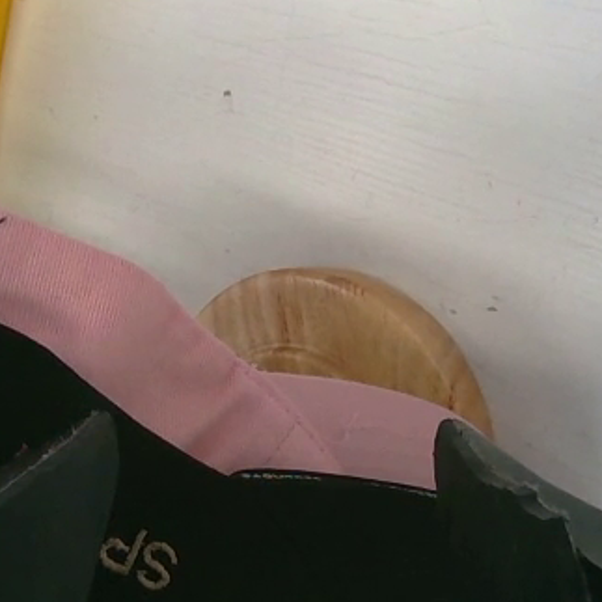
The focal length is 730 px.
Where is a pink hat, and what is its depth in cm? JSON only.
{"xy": [107, 317], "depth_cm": 16.6}
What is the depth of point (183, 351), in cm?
17.7
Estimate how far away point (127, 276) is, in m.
0.172
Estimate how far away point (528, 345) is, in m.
0.258
